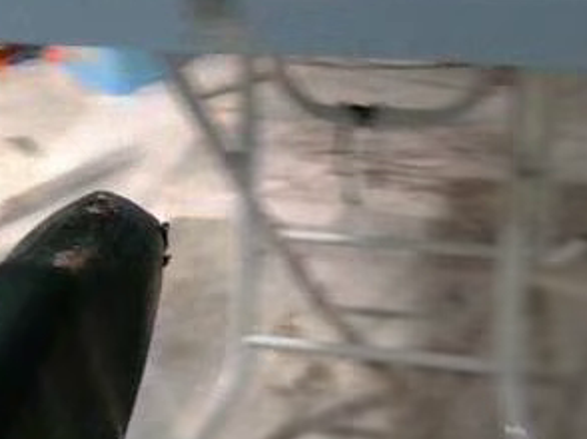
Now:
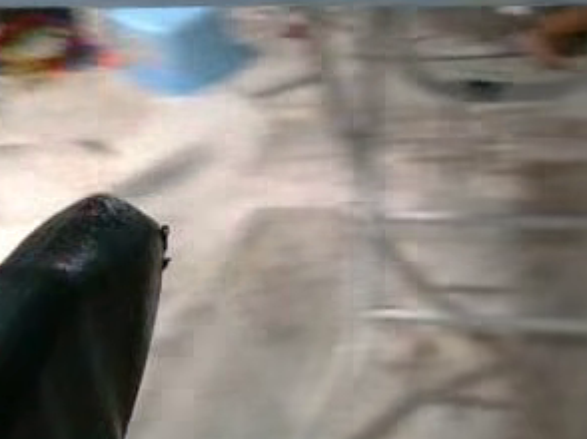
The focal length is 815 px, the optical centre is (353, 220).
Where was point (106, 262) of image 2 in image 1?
on the gripper
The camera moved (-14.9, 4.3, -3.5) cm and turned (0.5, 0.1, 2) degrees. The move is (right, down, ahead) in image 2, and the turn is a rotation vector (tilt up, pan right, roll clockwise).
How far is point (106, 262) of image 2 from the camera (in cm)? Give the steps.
In image 1: it moves with the camera, so can't triangulate
Depth ≈ 8.3 cm
